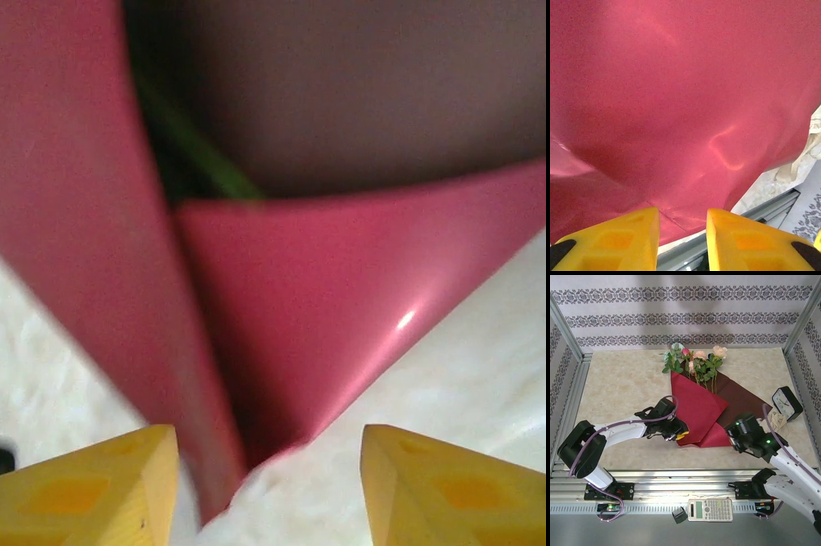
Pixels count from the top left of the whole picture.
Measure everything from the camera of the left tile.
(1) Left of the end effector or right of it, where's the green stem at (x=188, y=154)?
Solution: Hmm, left.
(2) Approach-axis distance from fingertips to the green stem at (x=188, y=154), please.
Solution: Something like 0.164 metres.
